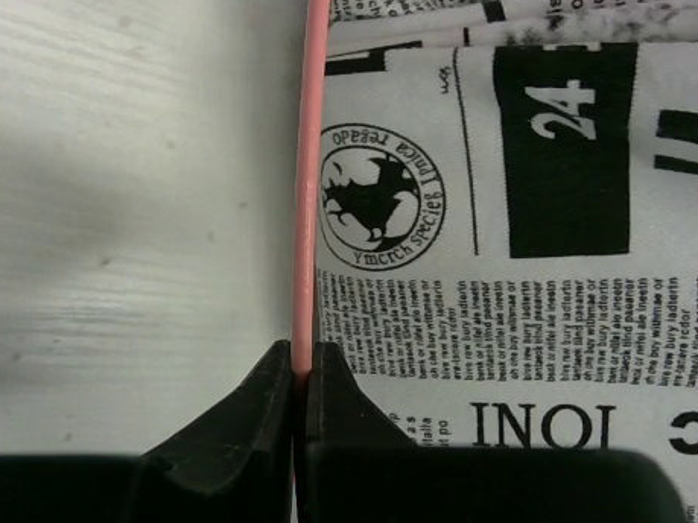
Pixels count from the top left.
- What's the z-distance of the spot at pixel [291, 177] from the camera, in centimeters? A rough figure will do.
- 21 cm.
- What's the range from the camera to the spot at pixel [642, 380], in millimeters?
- 203 mm.
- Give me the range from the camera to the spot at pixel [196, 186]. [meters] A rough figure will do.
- 0.19 m.
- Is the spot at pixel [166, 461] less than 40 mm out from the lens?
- No.
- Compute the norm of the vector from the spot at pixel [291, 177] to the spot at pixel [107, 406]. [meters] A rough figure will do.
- 0.10 m.
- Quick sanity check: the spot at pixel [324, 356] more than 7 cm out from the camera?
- Yes.
